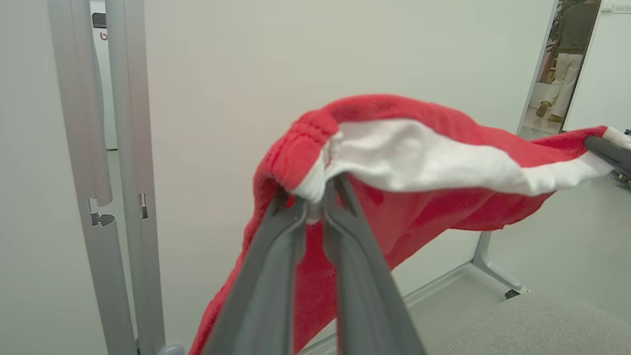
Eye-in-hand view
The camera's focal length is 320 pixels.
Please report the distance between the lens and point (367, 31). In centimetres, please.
Estimated at 46.8 cm.
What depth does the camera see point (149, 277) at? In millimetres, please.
Looks like 428 mm.
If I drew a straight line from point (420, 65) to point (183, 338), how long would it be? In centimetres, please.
roughly 61.1 cm
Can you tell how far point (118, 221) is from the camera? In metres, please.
Looks like 0.378 m.
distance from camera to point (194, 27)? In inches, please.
13.3 in or so.
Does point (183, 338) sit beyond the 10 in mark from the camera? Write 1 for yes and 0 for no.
1
